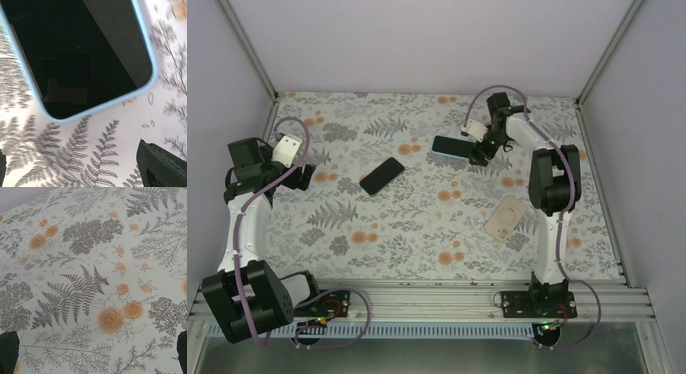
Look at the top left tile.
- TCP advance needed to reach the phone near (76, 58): 3 centimeters
